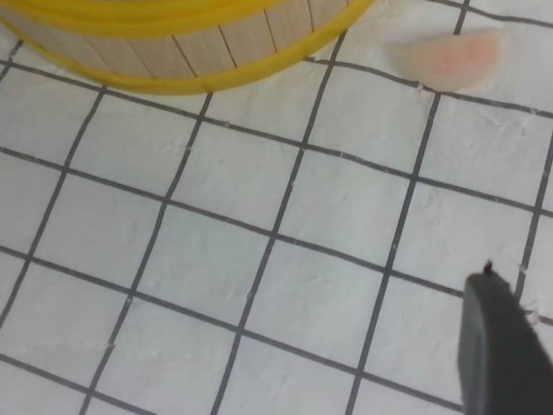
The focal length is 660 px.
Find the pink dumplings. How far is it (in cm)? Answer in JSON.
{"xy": [450, 61], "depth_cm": 27.0}
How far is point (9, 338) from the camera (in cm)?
27.2
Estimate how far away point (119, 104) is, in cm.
30.1
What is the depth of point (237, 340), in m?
0.260
